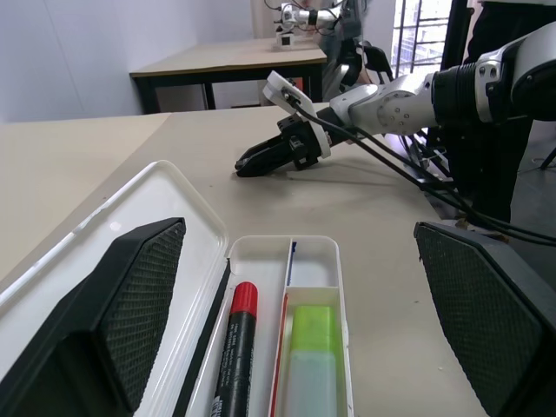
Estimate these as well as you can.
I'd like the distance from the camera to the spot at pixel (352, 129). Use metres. 0.420 metres.
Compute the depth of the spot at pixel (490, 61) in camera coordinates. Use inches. 12.2 inches.
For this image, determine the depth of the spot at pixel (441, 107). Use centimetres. 34.5 centimetres.
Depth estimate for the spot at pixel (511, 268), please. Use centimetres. 6.7 centimetres.
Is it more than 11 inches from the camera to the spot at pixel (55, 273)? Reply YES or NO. NO.
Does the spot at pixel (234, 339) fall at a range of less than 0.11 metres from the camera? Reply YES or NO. NO.
